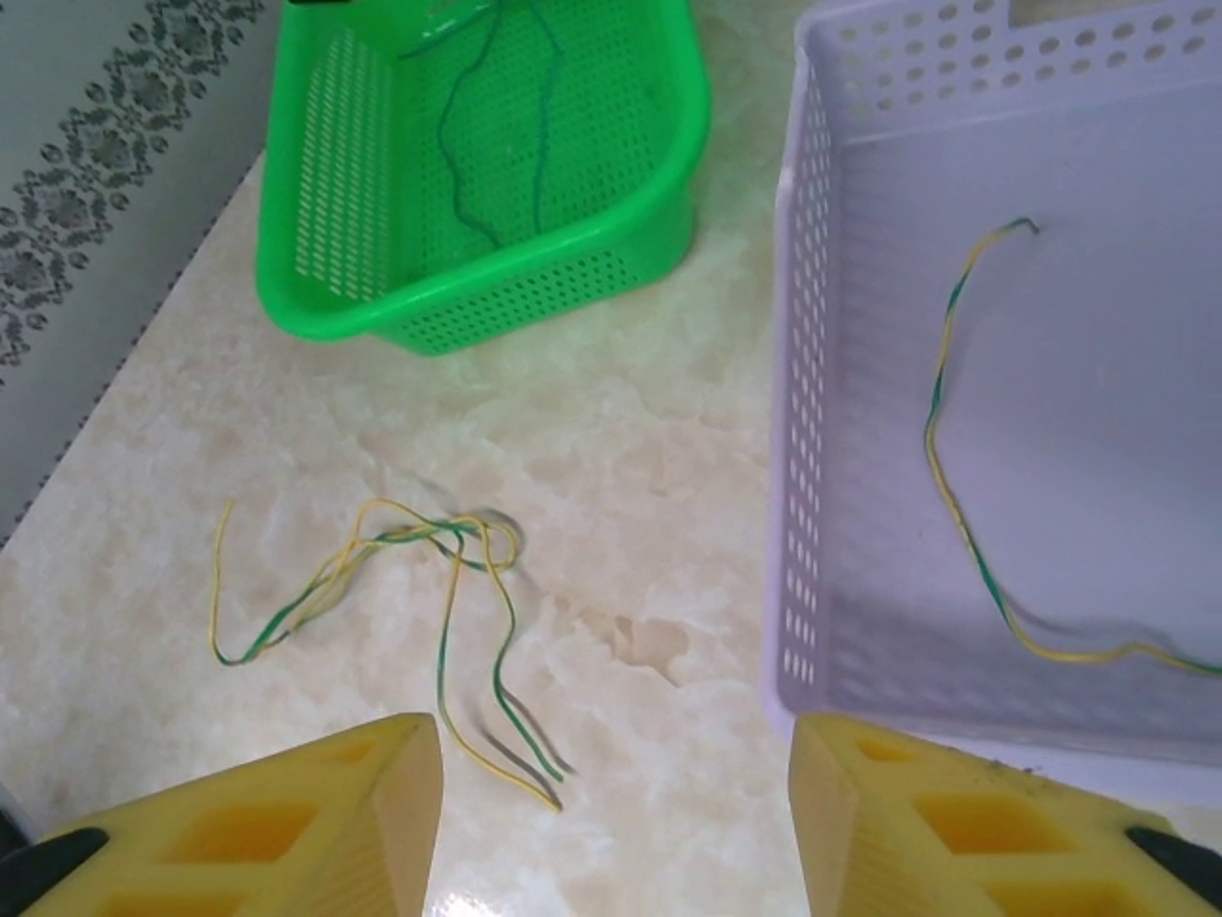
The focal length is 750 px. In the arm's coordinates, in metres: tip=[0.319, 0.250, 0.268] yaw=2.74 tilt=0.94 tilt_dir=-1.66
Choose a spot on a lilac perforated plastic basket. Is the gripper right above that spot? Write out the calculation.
Lilac perforated plastic basket: pixel (948, 119)
Spot straight below the gripper: (847, 788)
Error right in the image ≈ 0.095 m
Error up in the image ≈ 0.323 m
Image right, in the arm's axes = (cos(yaw), sin(yaw)) = (cos(2.74), sin(2.74)) = (-0.920, 0.391)
Image up, in the arm's axes = (-sin(yaw), cos(yaw)) = (-0.391, -0.920)
Move = error right * image right + error up * image up = 0.095 * (-0.920, 0.391) + 0.323 * (-0.391, -0.920) = (-0.214, -0.260) m
Goal = tip + move = (0.319, 0.250) + (-0.214, -0.260) = (0.105, -0.010) m
Length of the move = sqrt((-0.214)^2 + (-0.260)^2) = 0.337 m
Lined up (within 0.02 m)? 0.337 >= 0.02, so no
